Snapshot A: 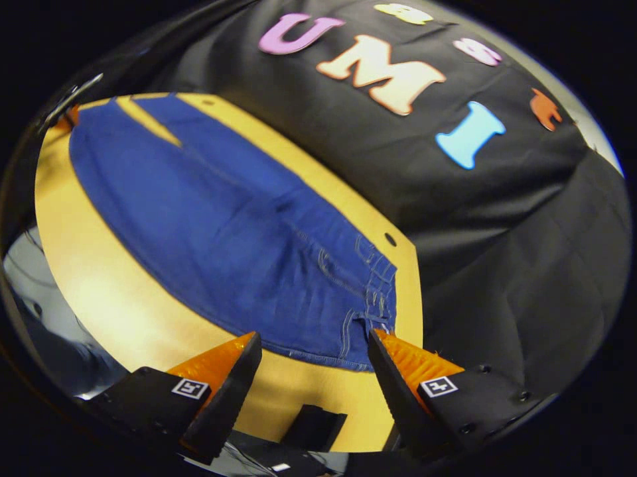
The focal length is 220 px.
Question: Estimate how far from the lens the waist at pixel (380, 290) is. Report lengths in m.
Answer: 0.397

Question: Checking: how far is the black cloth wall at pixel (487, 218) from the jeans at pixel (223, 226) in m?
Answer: 0.875

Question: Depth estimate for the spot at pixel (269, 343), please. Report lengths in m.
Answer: 0.211

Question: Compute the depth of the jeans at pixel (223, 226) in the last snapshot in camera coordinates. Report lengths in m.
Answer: 0.267

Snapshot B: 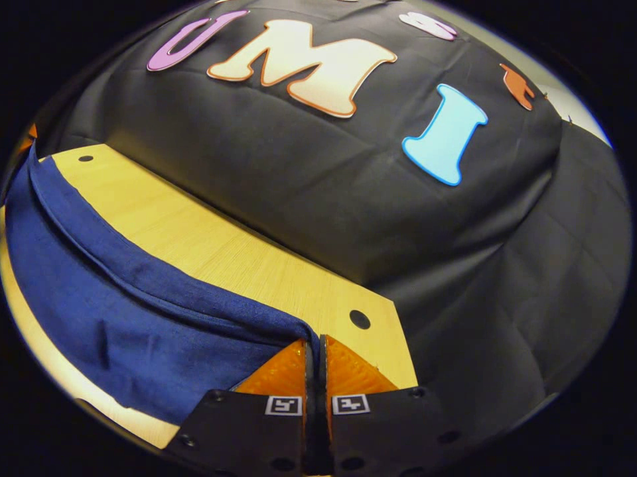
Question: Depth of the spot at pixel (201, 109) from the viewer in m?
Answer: 0.346

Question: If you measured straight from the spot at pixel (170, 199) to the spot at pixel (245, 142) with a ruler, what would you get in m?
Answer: 0.218

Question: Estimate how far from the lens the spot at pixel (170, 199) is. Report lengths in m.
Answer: 0.376

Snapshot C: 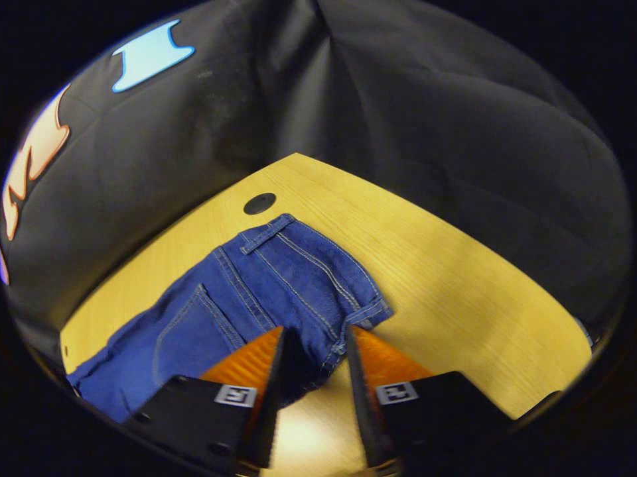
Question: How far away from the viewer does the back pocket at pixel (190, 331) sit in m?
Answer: 0.163

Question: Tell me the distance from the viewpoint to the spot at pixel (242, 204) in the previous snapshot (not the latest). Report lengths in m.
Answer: 0.446

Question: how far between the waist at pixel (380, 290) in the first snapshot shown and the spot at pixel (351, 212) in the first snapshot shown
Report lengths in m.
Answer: 0.264

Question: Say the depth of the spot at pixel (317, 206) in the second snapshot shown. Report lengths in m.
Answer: 0.441

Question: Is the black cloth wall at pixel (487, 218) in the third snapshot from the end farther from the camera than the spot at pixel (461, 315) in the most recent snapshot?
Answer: yep

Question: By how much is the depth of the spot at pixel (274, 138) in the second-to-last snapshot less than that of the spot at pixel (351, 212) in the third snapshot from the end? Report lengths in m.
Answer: 0.177

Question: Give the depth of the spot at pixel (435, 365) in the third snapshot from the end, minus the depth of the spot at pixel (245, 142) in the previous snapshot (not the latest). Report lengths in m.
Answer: -0.310

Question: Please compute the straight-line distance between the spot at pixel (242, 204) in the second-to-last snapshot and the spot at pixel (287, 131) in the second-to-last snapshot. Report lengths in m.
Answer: 0.206

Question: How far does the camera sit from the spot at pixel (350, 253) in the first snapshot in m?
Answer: 0.419

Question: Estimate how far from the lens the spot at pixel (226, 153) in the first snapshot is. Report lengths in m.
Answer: 0.371

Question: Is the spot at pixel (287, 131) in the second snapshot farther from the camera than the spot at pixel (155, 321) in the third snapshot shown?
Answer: yep

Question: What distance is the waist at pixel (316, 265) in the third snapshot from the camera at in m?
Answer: 0.196

